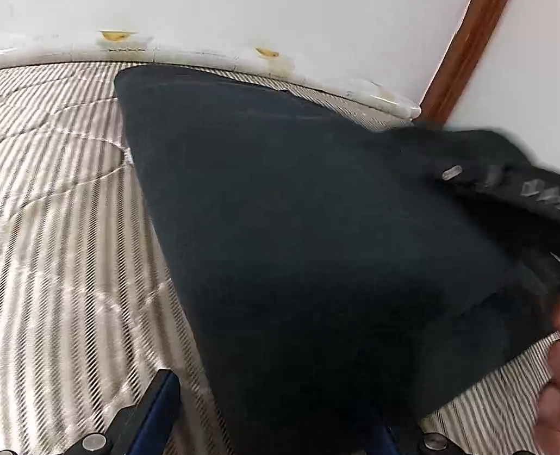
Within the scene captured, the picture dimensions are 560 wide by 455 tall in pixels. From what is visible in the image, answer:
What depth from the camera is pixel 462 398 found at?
0.160 meters

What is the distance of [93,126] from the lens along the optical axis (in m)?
0.247

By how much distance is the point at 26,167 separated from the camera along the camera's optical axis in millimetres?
184

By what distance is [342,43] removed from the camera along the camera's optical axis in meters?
0.571

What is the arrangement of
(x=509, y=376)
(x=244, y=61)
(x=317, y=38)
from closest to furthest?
(x=509, y=376) < (x=244, y=61) < (x=317, y=38)

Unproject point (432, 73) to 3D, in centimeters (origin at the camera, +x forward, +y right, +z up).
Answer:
(68.3, 36.0, 38.4)

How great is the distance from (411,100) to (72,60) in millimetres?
660

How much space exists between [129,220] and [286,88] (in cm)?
39.3

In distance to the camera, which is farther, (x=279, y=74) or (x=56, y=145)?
(x=279, y=74)

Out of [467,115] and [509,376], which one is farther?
[467,115]

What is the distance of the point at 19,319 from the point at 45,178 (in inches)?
4.34

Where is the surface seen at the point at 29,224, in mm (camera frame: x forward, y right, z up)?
(151, -141, 9)

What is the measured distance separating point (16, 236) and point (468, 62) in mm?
856

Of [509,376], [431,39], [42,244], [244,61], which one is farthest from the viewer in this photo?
[431,39]

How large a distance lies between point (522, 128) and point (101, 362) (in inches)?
30.73

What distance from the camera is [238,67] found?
0.479 metres

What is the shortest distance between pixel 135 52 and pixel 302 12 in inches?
11.50

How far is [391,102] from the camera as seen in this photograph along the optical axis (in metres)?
0.625

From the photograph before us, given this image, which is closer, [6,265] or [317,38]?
[6,265]

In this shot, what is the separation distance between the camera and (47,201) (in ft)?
0.552

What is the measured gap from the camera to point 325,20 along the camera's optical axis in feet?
1.735

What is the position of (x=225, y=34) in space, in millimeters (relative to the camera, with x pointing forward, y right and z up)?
(488, -85, 329)

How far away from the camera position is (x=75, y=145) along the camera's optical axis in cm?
22.0
